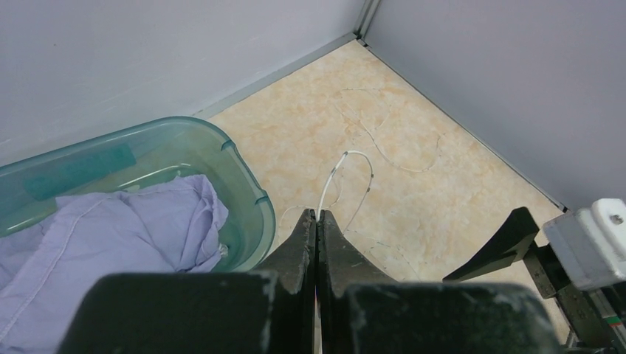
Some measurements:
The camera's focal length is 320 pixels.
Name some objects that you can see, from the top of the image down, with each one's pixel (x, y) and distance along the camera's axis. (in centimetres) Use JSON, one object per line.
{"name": "teal plastic basin", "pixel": [160, 150], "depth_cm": 47.4}
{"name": "lavender cloth", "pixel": [47, 268], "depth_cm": 31.9}

